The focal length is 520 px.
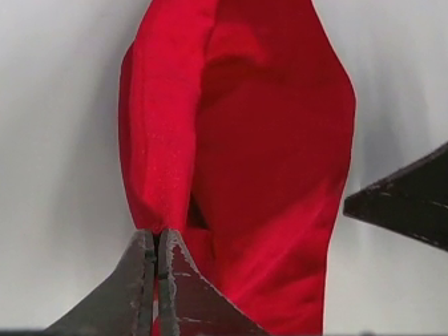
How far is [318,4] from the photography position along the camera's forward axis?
49.2cm

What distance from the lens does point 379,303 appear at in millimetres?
413

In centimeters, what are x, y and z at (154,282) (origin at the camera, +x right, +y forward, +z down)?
(-1.4, 10.3, 2.3)

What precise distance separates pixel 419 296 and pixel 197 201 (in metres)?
0.199

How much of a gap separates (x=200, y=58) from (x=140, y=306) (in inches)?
12.64

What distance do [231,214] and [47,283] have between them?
13.7 centimetres

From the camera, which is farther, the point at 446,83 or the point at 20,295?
the point at 446,83

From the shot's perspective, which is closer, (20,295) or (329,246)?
(20,295)

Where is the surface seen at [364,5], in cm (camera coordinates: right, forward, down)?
(13.2, 51.3, -15.4)

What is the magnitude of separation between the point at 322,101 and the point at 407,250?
0.140 metres

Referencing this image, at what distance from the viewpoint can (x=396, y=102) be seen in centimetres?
48.7

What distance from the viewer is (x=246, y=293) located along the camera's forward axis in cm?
36.8

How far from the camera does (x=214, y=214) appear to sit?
37.3cm

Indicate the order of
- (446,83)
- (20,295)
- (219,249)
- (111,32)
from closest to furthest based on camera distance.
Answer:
(20,295) → (219,249) → (111,32) → (446,83)

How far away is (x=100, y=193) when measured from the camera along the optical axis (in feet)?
1.174

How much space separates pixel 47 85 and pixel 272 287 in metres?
0.219

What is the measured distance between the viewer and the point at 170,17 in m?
0.380

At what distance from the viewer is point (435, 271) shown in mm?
443

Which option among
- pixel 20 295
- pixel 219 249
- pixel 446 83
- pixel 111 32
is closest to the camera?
pixel 20 295

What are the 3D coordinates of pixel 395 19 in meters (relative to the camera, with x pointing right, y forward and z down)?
(0.163, 0.523, -0.143)

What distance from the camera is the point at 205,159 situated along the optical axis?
387 mm

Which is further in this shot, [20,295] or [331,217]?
[331,217]

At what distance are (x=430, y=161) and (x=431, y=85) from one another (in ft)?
0.680
